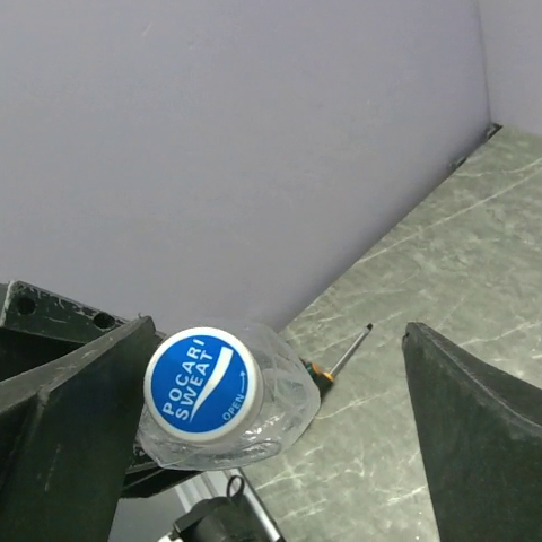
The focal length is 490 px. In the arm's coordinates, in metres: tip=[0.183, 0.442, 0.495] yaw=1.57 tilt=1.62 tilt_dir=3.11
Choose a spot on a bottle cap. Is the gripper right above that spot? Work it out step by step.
Bottle cap: pixel (201, 378)
Where the gripper would land: below the picture
Offset right in the picture ≈ -0.011 m
Offset up in the picture ≈ -0.024 m (measured in the arm's xy plane; from this camera angle, the point appears above the landing spot)
Picture right, in the arm's axes = (cos(yaw), sin(yaw)) = (cos(1.57), sin(1.57)) = (0.001, 1.000)
Picture up, in the arm's axes = (-sin(yaw), cos(yaw)) = (-1.000, 0.001)
Move = offset right × picture right + offset up × picture up = -0.011 × (0.001, 1.000) + (-0.024) × (-1.000, 0.001) = (0.024, -0.011) m
Target = tip + move = (0.183, 0.442) + (0.024, -0.011) = (0.207, 0.431) m
Distance to move = √(0.024² + (-0.011)²) = 0.026 m
Lined up (within 0.02 m)? 0.026 ≥ 0.02, so no
